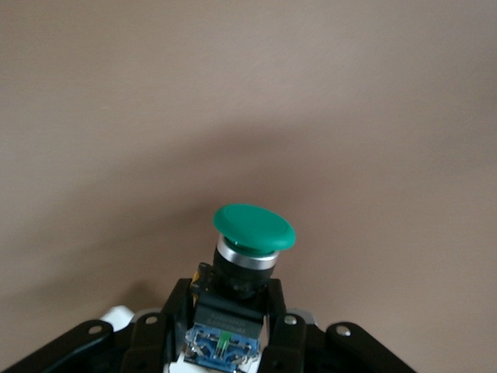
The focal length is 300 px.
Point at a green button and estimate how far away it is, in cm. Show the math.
Position in the image: (256, 232)
Opposite edges: (214, 218), (293, 244)
Apparent size = sqrt((293 - 214)^2 + (244 - 218)^2) = 83 px
Actual size: about 3.8 cm
Distance from the camera = focal length * actual size / apparent size = 300 * 3.8 / 83 = 13.7 cm
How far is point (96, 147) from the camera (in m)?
0.340
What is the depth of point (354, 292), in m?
0.389
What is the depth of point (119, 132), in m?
0.335
